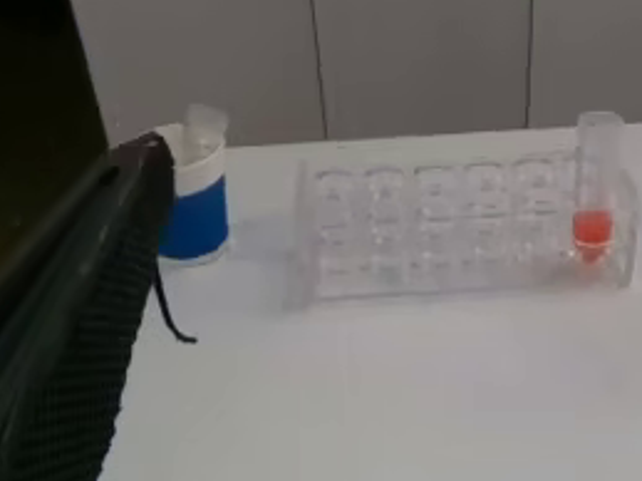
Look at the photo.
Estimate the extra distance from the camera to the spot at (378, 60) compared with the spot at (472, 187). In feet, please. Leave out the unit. 3.0
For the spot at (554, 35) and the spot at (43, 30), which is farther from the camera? spot at (43, 30)
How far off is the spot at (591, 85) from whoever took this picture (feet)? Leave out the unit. 4.6
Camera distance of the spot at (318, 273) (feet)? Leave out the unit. 1.9
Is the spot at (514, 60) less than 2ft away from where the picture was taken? no
